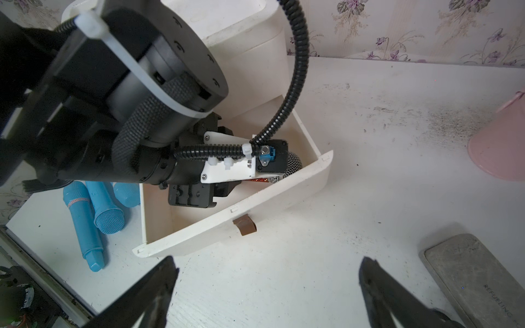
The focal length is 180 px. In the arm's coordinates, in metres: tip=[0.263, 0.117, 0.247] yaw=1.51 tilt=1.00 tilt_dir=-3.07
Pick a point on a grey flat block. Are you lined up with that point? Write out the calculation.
Grey flat block: pixel (469, 277)
Going straight down, the gripper lands at: (296, 274)
Gap right in the picture ≈ 0.217 m
Gap up in the picture ≈ -0.003 m
Picture right, in the arm's axes = (cos(yaw), sin(yaw)) = (cos(1.51), sin(1.51)) = (0.061, 0.998)
Picture up, in the arm's axes = (-sin(yaw), cos(yaw)) = (-0.998, 0.061)
Move = gap right * picture right + gap up * picture up = 0.217 * (0.061, 0.998) + (-0.003) * (-0.998, 0.061) = (0.016, 0.216) m
New position = tip + move = (0.263, 0.117) + (0.016, 0.216) = (0.279, 0.333) m
Length of the move = sqrt(0.016^2 + 0.216^2) = 0.217 m
Lined up (within 0.02 m)? 0.217 >= 0.02, so no
